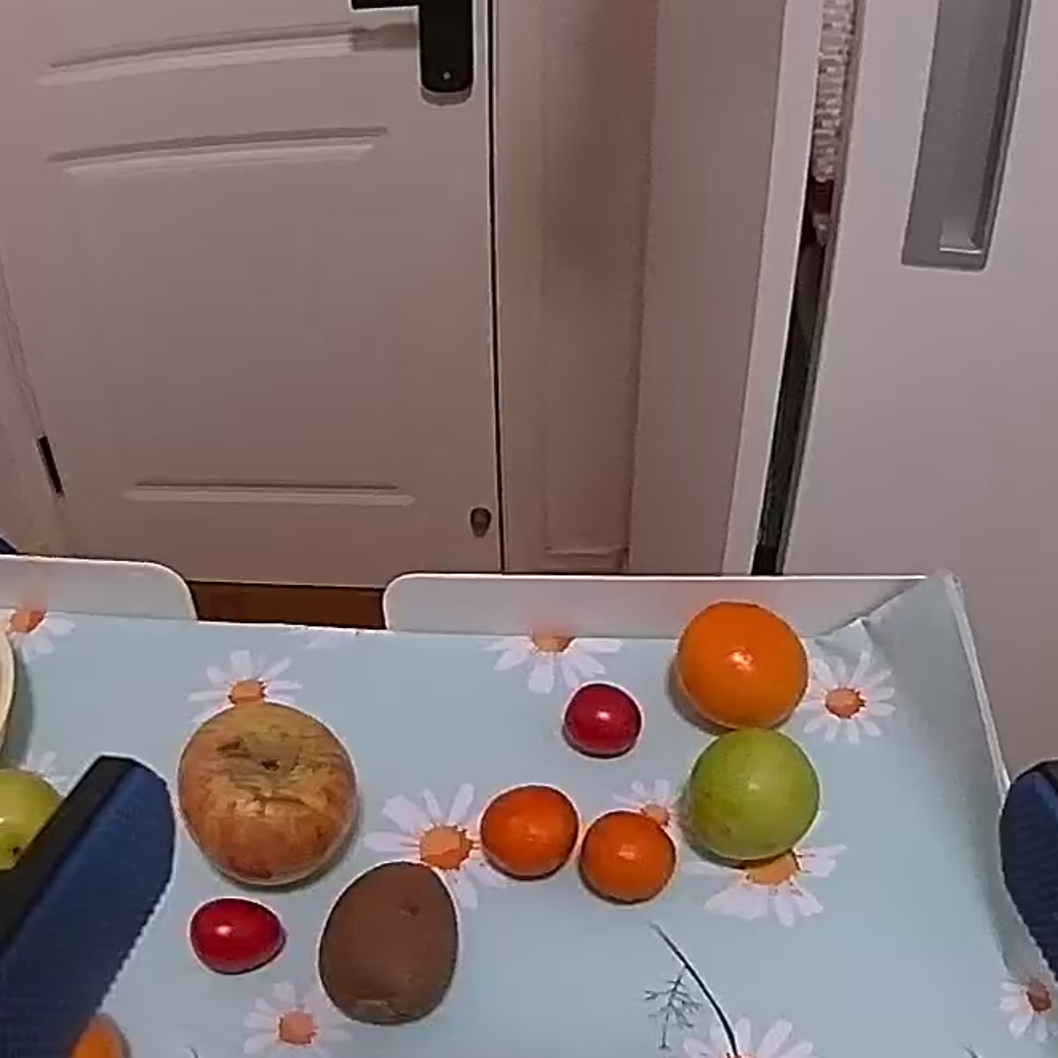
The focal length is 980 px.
Is it wrong to say that the green apple @ (751, 790) sits right of the orange @ (529, 827) from the camera's point of view?
No.
A tray lid slides in from the camera's right side. Which is hidden first: the orange @ (529, 827) or the green apple @ (751, 790)?
The green apple.
